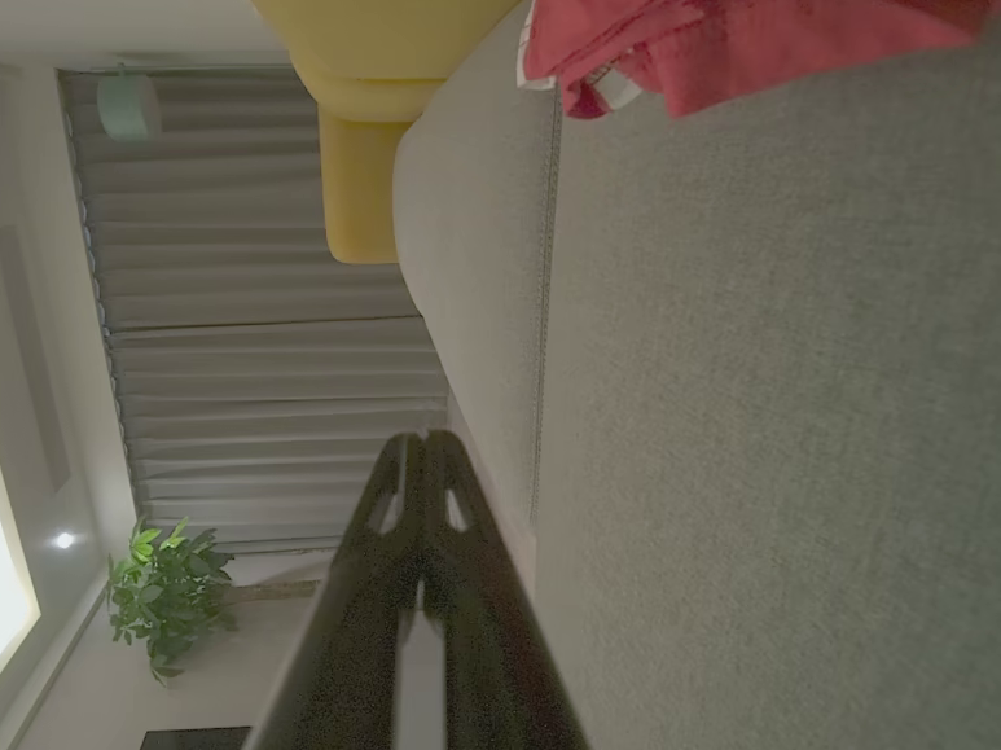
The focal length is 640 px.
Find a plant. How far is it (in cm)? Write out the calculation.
Pixel: (165, 597)
Opposite edges: (130, 545), (203, 635)
Size in the image = sqrt((203 - 130)^2 + (635 - 545)^2) = 116 px
Physical size ≈ 62.8 cm
Depth = focal length * physical size / size in the image = 640 * 62.8 / 116 = 346.5 cm
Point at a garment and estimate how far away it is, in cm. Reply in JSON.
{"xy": [741, 17], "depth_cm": 12.0}
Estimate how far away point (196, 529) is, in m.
4.173
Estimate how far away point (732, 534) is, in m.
0.192
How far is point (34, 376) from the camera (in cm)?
345.6
